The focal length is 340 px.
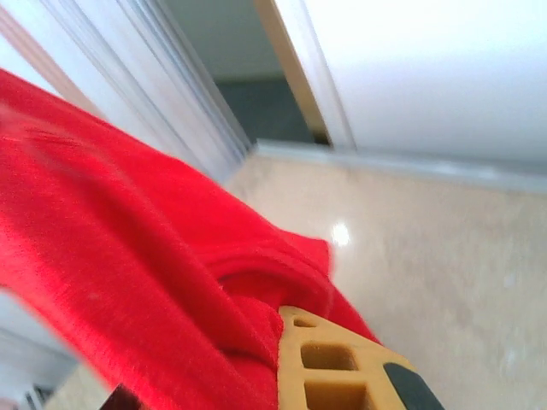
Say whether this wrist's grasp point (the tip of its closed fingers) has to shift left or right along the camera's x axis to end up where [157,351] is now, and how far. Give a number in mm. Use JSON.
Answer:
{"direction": "left", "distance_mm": 20}

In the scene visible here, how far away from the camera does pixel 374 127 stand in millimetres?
730

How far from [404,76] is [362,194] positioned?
0.222m

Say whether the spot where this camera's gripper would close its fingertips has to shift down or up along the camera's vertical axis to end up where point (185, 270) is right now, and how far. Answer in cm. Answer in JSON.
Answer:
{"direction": "up", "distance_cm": 2.0}

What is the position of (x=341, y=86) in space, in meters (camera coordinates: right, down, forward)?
(0.146, -0.242, 0.699)

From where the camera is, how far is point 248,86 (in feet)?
10.274

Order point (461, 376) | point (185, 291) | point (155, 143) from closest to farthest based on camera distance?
point (185, 291), point (461, 376), point (155, 143)

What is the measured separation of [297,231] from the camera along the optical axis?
25.56 inches

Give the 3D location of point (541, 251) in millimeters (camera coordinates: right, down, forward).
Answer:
(357, 64, 441)

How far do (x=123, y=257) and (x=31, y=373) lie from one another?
0.837m

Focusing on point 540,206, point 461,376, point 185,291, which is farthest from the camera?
point 540,206

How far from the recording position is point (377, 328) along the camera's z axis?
1.535 feet

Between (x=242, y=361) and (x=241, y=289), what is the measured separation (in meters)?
0.024

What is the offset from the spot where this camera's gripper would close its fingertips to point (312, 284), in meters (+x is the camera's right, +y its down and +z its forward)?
(0.011, -0.010, 0.002)

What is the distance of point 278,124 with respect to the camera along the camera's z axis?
2.437m

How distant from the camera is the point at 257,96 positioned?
289.5 centimetres

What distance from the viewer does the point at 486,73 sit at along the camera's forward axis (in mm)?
506

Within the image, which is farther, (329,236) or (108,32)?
(108,32)

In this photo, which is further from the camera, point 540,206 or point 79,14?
point 79,14

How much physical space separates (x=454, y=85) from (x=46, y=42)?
0.707 m

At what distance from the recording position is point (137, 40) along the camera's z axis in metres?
0.697

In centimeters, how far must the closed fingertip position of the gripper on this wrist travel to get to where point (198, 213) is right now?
3.8

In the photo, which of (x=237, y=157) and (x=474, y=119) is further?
(x=237, y=157)

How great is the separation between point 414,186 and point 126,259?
60.8cm

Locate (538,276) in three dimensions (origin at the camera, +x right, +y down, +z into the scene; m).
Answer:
(0.339, 0.093, 0.424)

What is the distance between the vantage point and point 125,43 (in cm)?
68.3

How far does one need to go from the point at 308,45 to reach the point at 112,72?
40.0 centimetres
